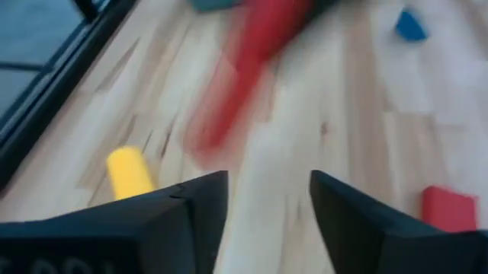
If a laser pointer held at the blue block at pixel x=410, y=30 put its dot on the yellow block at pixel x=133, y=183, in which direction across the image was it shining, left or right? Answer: Left
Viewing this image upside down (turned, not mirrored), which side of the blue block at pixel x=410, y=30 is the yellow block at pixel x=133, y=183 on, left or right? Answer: Right
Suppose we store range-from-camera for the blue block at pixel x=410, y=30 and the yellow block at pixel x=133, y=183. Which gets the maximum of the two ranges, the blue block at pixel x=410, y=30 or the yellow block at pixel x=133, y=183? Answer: The blue block
